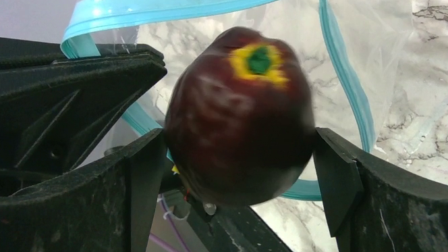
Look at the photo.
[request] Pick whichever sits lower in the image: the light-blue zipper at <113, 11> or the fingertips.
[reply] the fingertips
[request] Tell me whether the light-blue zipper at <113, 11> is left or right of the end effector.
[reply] left
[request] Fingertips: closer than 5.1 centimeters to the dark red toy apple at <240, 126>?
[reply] yes
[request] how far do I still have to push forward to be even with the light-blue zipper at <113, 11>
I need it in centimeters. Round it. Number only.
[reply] 1
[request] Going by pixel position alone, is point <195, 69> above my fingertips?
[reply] yes
